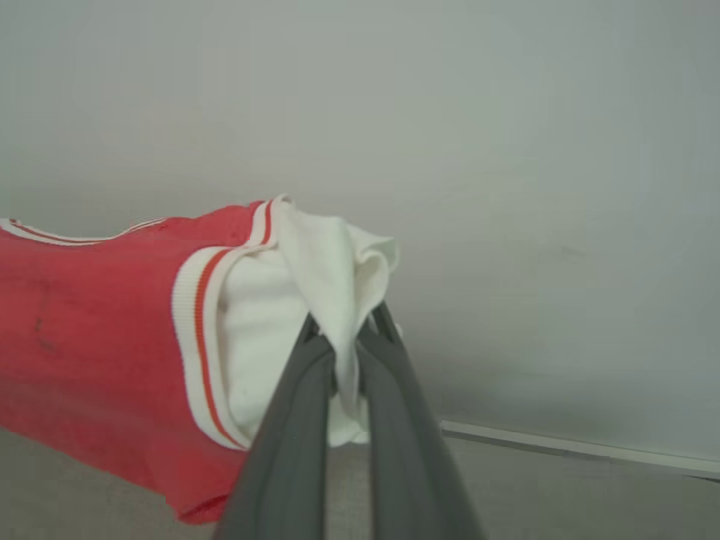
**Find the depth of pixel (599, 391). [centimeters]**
40.9 centimeters

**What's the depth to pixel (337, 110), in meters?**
0.255 meters

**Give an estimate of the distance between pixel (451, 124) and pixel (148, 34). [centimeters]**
21.2 centimeters

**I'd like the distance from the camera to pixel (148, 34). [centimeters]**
23.1 centimeters

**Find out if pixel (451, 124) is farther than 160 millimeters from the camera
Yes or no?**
yes

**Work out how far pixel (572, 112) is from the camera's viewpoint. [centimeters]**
24.0 centimeters

